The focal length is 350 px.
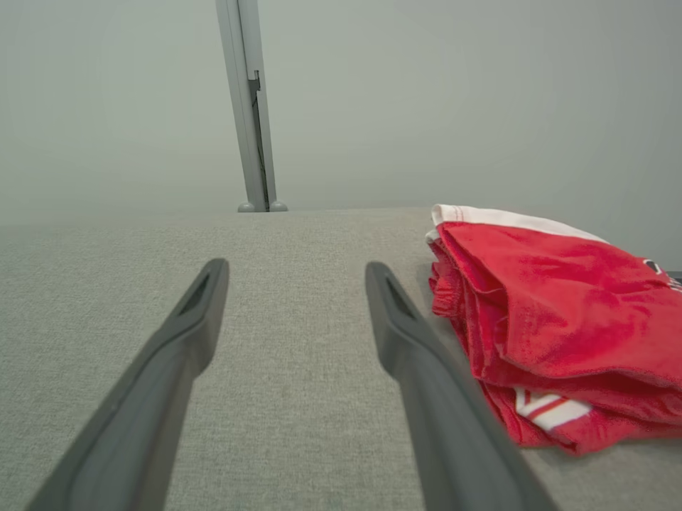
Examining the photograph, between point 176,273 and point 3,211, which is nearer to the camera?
point 176,273

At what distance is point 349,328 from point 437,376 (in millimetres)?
195

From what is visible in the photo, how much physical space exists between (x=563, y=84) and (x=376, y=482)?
711mm

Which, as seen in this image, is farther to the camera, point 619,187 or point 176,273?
point 619,187

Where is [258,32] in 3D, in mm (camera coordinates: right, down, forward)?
(-138, -378, 566)

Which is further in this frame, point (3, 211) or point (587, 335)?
point (3, 211)

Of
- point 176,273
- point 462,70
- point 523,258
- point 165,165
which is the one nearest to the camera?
point 523,258

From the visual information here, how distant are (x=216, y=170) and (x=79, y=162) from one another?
30.0cm

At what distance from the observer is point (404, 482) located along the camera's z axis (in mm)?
183

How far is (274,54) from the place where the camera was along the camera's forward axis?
0.59m

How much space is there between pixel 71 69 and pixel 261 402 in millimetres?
727

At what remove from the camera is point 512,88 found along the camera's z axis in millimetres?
631

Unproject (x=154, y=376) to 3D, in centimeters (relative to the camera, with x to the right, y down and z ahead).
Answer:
(-3.6, 2.3, 6.3)

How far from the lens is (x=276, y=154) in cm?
68.2

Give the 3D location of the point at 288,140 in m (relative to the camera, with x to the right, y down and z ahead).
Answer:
(-0.103, -0.225, 0.669)

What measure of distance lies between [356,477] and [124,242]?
0.35m

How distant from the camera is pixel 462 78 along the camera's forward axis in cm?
61.8

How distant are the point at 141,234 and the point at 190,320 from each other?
382 mm

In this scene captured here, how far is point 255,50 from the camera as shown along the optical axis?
583 millimetres

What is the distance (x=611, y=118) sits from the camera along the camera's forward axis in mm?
662

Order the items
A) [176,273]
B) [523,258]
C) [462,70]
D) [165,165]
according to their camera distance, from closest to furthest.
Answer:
[523,258], [176,273], [462,70], [165,165]

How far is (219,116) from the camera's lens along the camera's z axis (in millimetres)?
638

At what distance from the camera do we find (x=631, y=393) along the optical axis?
195 millimetres
